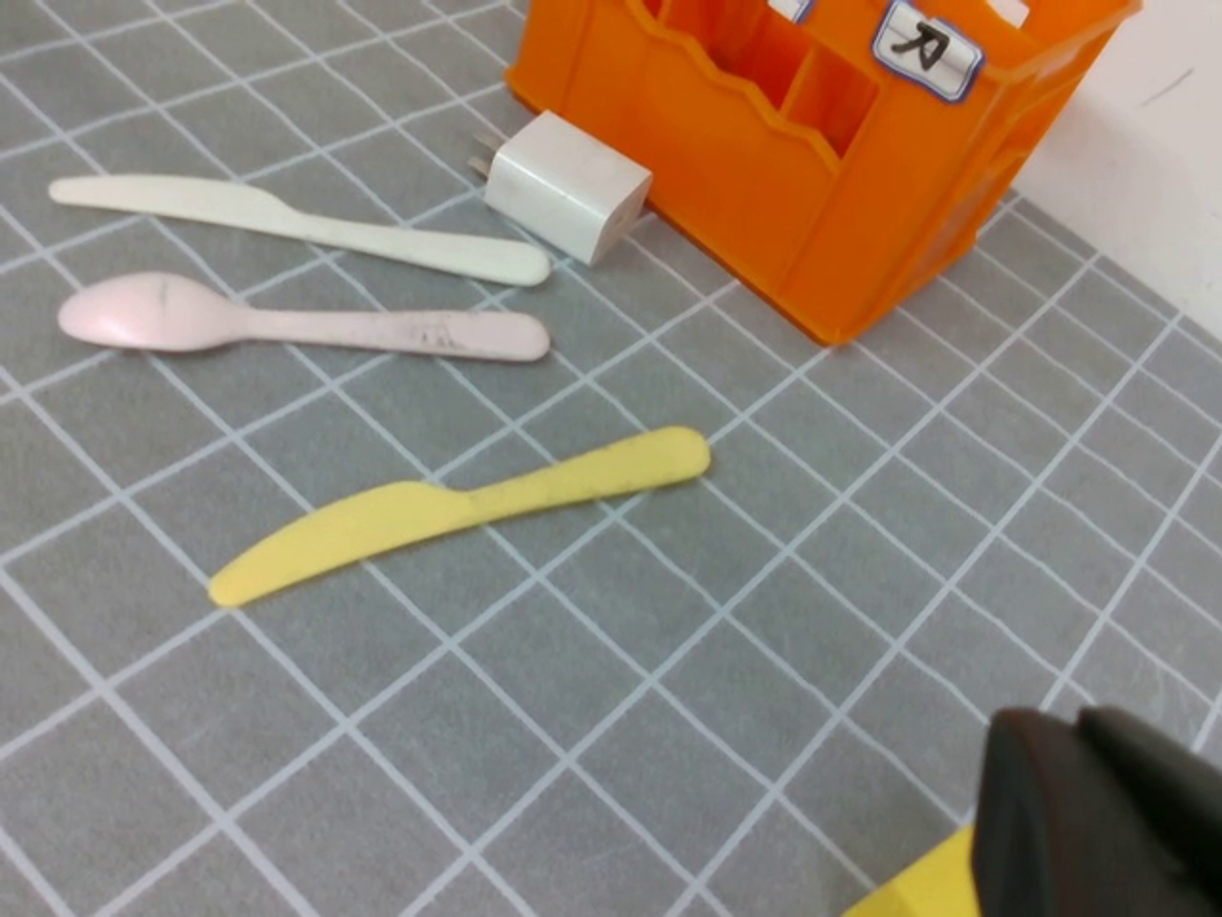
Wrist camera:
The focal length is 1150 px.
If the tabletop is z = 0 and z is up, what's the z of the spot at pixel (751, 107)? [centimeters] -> 7.1 centimetres
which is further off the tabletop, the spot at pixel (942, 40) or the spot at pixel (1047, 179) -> the spot at pixel (942, 40)
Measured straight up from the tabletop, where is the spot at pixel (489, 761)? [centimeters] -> 0.0 centimetres
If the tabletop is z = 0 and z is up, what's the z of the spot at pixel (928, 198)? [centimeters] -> 8.0 centimetres
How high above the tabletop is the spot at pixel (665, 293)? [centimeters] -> 0.0 centimetres
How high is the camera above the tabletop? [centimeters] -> 30.0 centimetres
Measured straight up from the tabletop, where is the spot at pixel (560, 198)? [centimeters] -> 2.4 centimetres
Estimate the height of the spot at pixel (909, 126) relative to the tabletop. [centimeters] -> 10.0 centimetres
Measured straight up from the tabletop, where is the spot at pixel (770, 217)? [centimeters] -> 3.7 centimetres
